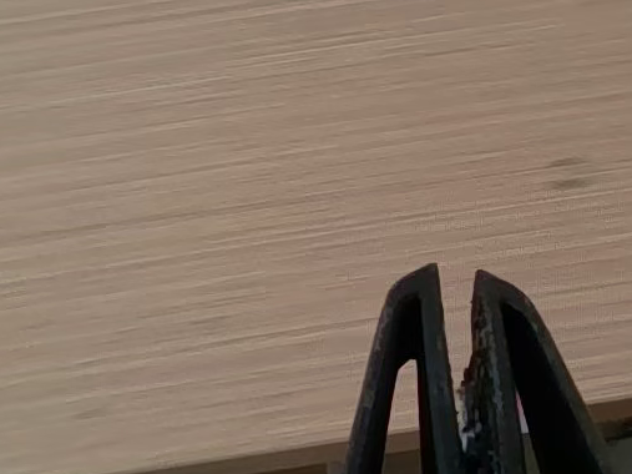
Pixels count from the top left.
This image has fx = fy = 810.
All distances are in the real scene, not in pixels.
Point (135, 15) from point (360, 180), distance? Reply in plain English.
Between point (135, 15) and point (360, 180), the distance is 8.9 centimeters.
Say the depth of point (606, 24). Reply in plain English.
The depth of point (606, 24) is 24.7 centimeters.
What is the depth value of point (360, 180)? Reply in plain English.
Seen from the camera, point (360, 180) lies at a depth of 23.3 centimeters.
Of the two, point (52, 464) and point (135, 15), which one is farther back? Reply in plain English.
In this photo, of point (52, 464) and point (135, 15), the more distant one is point (135, 15).
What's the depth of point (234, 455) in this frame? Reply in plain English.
In camera coordinates, point (234, 455) has a depth of 20.9 centimeters.
